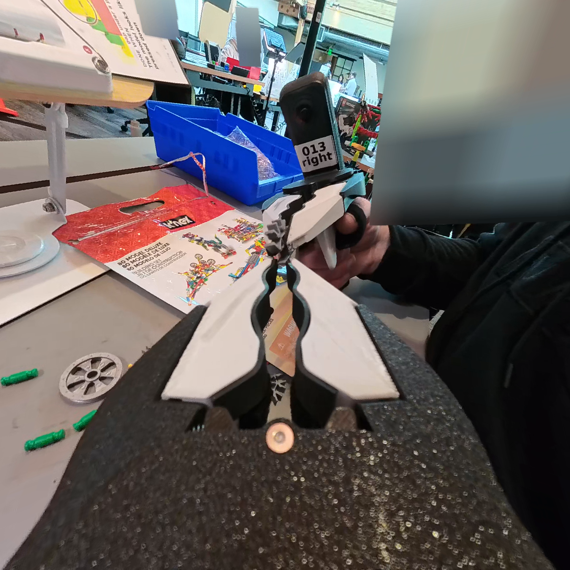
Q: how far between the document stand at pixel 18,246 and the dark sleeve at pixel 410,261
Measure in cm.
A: 43.7
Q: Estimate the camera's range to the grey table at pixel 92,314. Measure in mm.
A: 224
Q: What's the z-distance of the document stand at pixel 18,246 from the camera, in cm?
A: 24.4
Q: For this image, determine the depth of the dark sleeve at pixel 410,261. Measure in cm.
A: 30.6
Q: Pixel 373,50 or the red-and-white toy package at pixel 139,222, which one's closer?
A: red-and-white toy package at pixel 139,222
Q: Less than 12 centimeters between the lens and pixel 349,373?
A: Yes
